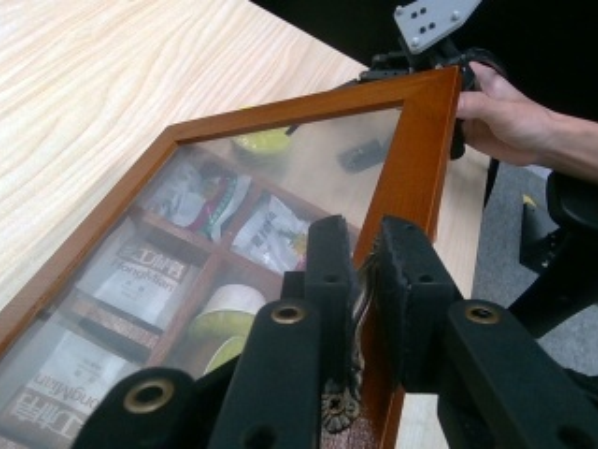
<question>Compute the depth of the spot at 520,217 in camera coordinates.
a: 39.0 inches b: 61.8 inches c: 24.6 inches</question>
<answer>b</answer>
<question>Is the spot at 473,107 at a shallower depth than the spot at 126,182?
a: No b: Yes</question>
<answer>a</answer>
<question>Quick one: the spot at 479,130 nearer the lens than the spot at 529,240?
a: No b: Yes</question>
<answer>b</answer>
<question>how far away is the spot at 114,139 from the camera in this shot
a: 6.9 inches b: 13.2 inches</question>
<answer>b</answer>
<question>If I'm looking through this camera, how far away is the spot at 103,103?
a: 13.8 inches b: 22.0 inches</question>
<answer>a</answer>
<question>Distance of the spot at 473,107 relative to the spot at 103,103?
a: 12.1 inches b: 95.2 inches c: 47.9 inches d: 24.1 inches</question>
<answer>a</answer>
